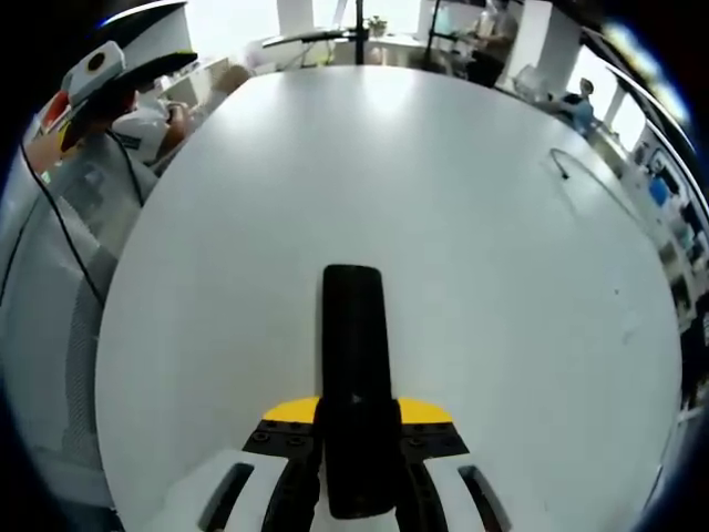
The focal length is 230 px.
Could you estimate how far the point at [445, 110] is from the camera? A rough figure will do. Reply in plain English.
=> It's 285 millimeters away.
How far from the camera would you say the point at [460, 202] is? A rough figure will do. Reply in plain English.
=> Around 188 millimeters.
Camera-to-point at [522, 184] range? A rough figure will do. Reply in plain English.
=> Around 211 millimeters.
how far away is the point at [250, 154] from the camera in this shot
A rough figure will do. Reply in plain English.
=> Roughly 217 millimeters from the viewpoint.
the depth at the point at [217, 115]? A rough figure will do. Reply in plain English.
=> The camera is 287 millimeters from the point at [217, 115].
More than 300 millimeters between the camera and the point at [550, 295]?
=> no
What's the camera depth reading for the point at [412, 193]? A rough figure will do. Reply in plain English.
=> I'd estimate 189 millimeters.
